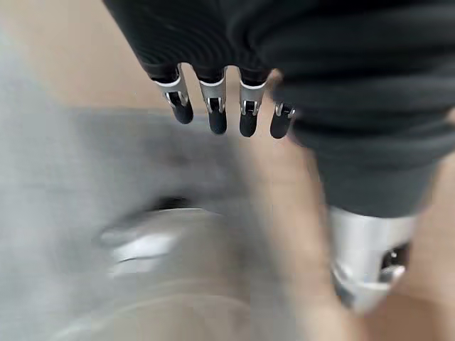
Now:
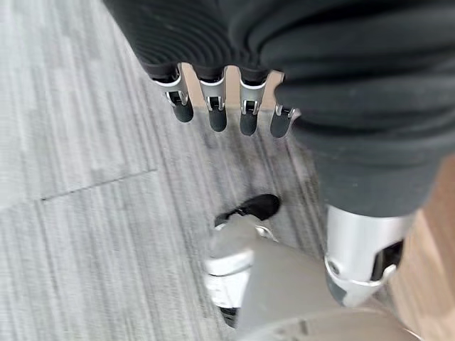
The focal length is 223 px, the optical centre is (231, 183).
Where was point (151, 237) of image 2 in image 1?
[25, 268]
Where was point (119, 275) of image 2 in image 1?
out of view
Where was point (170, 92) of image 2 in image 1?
on the gripper
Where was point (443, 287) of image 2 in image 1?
[326, 259]
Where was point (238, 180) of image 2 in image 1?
[134, 187]
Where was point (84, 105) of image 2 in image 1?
out of view
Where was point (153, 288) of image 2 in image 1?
[35, 328]
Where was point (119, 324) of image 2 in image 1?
out of view
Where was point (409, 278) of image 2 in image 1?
[299, 257]
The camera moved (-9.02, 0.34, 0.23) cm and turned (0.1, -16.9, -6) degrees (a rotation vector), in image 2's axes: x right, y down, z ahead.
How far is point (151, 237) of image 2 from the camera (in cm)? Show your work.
Match in image 1: (25, 268)
Lens distortion: small
Without the rotation = (25, 268) rotated by (-0.1, 16.9, 6) degrees = (117, 238)
Shift in x = 117 - 151 = -34 px
Pixels from centre = 117 - 231 = -114 px
Depth = (focal length · move right - pixels from centre · move ahead) / shift = (223 · (-9.02) - (-114) · 0.23) / (-34) = (-2011.46 - (-26.22)) / (-34) = -1985.24 / (-34) = 58.4 cm
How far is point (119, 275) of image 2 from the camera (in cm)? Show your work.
Match in image 1: out of view, so can't triangulate
Depth by eye ≈ 57.4 cm
